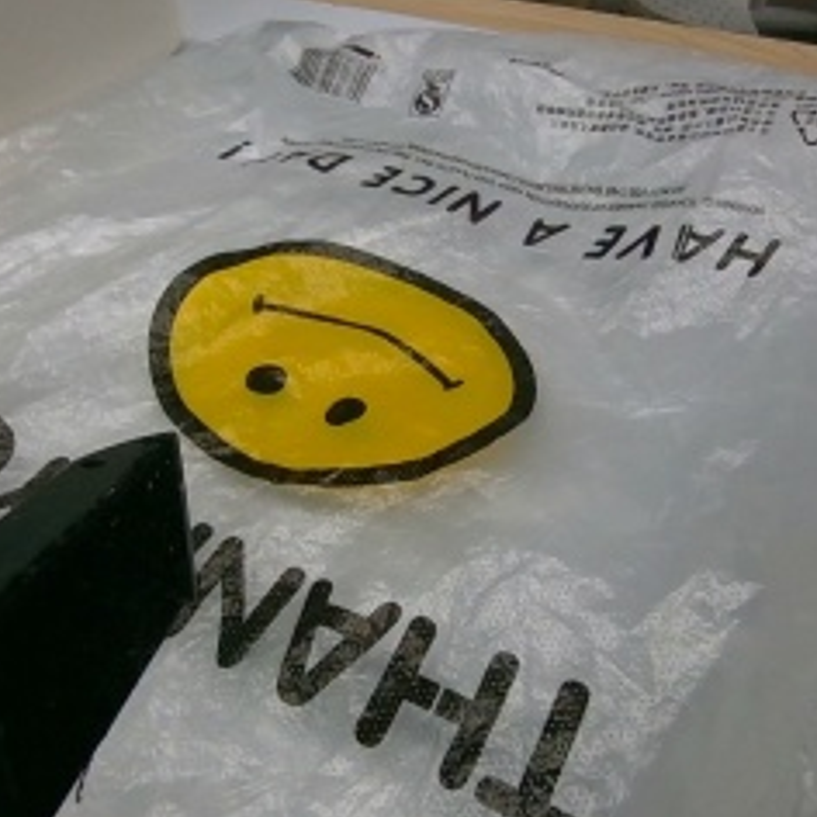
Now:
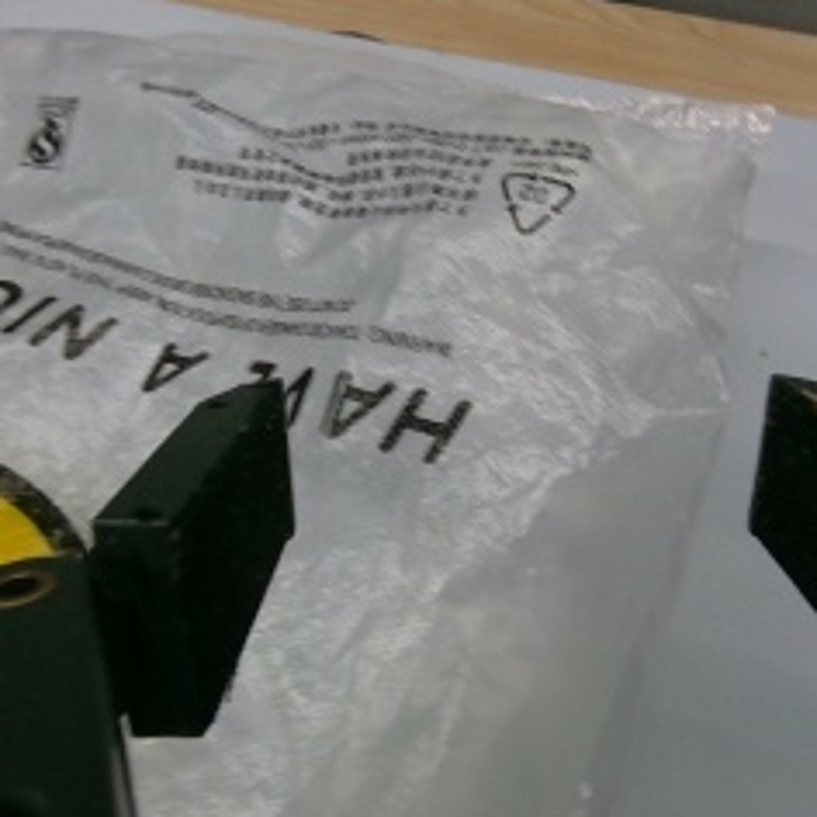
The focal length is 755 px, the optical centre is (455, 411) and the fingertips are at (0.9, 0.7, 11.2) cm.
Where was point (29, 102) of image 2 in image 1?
[416, 73]
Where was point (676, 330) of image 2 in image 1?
out of view
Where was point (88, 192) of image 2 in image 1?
[466, 128]
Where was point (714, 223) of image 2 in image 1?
out of view
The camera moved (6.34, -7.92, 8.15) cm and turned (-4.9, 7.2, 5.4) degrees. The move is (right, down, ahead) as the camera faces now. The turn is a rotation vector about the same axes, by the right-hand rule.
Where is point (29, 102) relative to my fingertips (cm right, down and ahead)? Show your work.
In image 1: (416, 73)
Lens distortion: small
With the camera's turn undone = (416, 73) rotated by (4.9, -7.2, -5.4) degrees = (279, -4)
Parallax in x = 279 - 29 = 250 px
Pixels from centre = 279 - 455 = -176 px
Depth = (focal length * move right - pixels from centre * move ahead) / parallax = (755 * 6.34 - (-176) * 8.15) / 250 = (4786.7 - (-1434.4)) / 250 = 6221.1 / 250 = 24.9 cm
Right of the camera ~ -14.2 cm
Down from the camera ~ -10.3 cm
Offset = (right, down, depth) - fingertips = (-14.2, -10.3, 24.9) - (0.9, 0.7, 11.2) = (-15.1, -11.0, 13.7) cm
Between the fingers? no
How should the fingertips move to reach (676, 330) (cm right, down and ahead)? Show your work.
In image 1: out of view, so can't triangulate
Depth ~ 18.9 cm
Right of the camera = (x - centre x) * depth / focal length = (676 - 455) * 18.9 / 755 = 5.5 cm
Down from the camera = (y - centre y) * depth / focal length = (330 - 411) * 18.9 / 755 = -2.0 cm
Offset = (right, down, depth) - fingertips = (5.5, -2.0, 18.9) - (0.9, 0.7, 11.2) = (4.6, -2.7, 7.7) cm
Between the fingers? no
